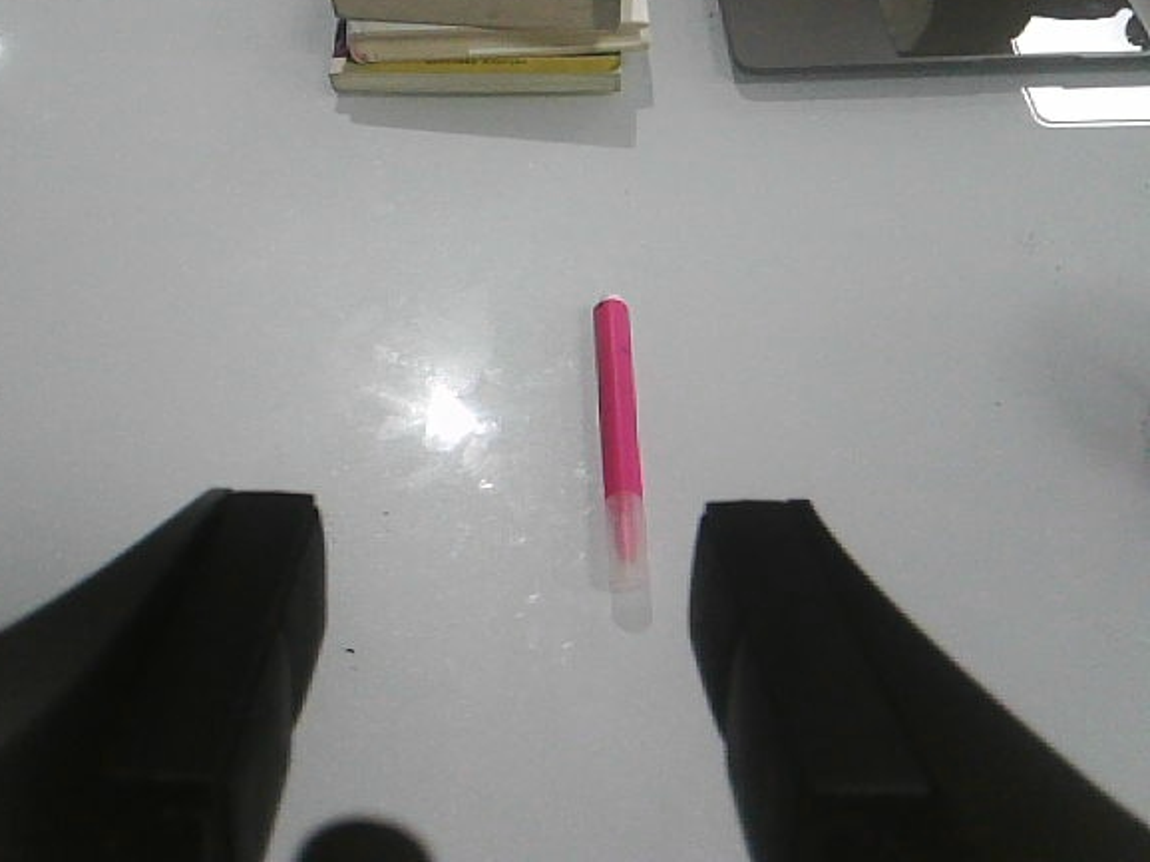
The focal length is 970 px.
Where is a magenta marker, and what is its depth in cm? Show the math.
Position in the image: (613, 333)
Opposite edges: (609, 297), (630, 587)
Size in the image = √((630 − 609)² + (587 − 297)²) = 291 px
True size ≈ 12.4 cm
Depth = focal length × true size / size in the image = 970 × 12.4 / 291 = 41.3 cm
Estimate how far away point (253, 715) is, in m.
0.084
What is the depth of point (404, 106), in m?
0.520
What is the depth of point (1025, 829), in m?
0.067
